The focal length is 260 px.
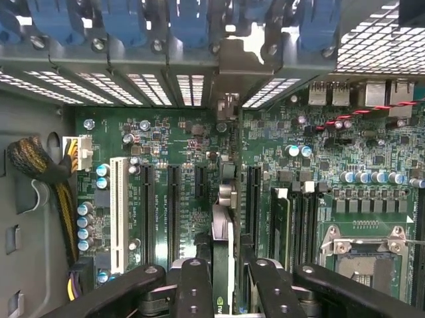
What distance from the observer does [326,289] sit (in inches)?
3.54

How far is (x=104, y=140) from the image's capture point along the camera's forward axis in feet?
0.647

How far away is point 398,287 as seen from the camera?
0.217 m

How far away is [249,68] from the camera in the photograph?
0.320 feet

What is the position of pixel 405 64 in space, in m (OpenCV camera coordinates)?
(0.109, -0.056, 0.146)

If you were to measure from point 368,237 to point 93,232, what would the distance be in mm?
220

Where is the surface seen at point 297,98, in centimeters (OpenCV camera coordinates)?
(6.4, -4.8, 19.4)

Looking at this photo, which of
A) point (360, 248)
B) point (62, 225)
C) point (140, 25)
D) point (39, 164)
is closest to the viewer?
point (140, 25)

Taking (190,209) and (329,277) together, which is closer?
(329,277)

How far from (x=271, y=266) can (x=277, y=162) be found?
0.114m

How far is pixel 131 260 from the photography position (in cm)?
20.1

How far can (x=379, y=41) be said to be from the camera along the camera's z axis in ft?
0.372

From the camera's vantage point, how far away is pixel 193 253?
0.672ft

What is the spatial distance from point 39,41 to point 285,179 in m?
0.171

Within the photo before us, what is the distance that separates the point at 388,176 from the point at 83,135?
0.799 feet

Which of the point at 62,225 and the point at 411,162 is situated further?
the point at 411,162

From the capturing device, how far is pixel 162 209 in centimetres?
20.2

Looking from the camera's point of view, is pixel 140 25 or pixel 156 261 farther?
pixel 156 261

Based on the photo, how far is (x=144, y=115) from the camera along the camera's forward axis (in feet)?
0.651

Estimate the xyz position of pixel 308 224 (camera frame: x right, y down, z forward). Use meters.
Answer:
(0.077, 0.049, 0.206)

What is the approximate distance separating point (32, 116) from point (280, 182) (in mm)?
175

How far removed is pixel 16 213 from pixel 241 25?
5.94 inches

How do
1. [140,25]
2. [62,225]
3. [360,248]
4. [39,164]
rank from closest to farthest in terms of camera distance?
[140,25] → [39,164] → [62,225] → [360,248]
